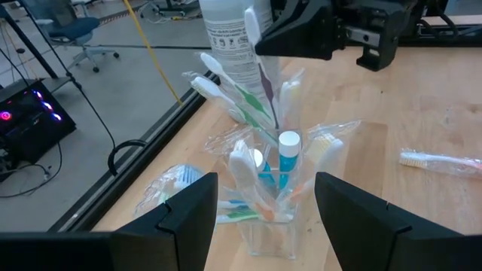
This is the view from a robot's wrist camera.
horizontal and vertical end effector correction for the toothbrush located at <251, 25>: left by 0 centimeters / up by 8 centimeters
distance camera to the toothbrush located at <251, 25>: 24 centimeters
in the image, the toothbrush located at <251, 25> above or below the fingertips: above
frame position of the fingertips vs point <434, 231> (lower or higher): higher
